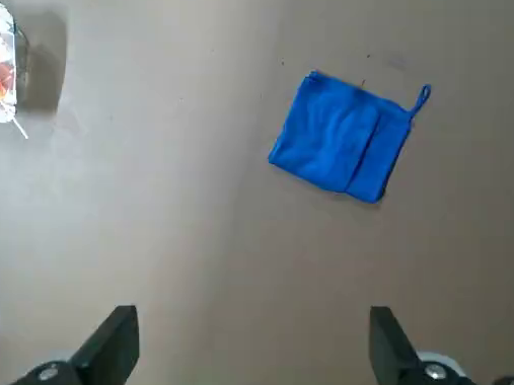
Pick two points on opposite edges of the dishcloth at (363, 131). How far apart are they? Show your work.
Real size: about 17.2 cm
Opposite edges: (293, 101), (402, 148)
Size in pixels = sqrt((402 - 293)^2 + (148 - 101)^2) = 119 px
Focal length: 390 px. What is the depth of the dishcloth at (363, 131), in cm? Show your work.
Distance from the camera = focal length * real size / size in pixels = 390 * 17.2 / 119 = 56.4 cm
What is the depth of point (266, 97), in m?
0.570
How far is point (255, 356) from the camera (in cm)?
63.1
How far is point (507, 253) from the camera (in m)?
0.594
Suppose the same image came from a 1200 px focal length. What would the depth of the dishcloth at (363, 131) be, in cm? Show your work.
Distance from the camera = focal length * real size / size in pixels = 1200 * 17.2 / 119 = 173.4 cm
